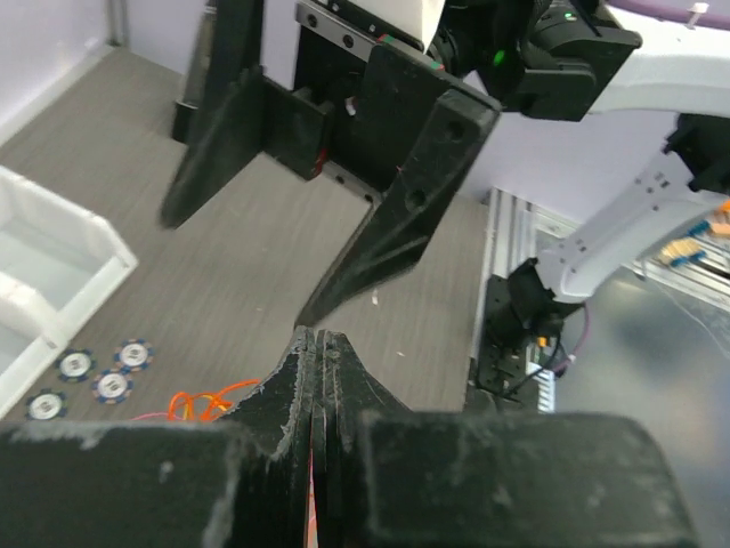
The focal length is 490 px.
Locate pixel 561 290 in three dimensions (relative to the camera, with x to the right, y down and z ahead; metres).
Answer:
(0.228, 0.020, 0.591)

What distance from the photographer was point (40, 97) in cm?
70.6

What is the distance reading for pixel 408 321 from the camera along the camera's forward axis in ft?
2.29

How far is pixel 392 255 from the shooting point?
0.781ft

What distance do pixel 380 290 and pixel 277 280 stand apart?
14.9 cm

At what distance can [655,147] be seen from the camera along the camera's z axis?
79.9 cm

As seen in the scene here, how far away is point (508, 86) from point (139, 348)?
46.9 cm

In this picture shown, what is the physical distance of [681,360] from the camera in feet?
2.73

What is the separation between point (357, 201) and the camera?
2.617 feet

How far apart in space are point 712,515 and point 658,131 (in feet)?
1.79

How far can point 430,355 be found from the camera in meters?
0.68

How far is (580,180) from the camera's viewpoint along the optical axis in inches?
34.39

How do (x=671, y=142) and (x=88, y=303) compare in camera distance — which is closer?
(x=671, y=142)

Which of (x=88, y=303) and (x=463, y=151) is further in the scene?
(x=88, y=303)

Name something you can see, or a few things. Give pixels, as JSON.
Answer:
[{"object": "red strand", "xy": [311, 485]}]

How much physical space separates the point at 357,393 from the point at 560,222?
92.1cm

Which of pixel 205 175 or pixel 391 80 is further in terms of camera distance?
pixel 205 175

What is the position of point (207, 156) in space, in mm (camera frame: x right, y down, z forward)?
(-77, -57, 234)
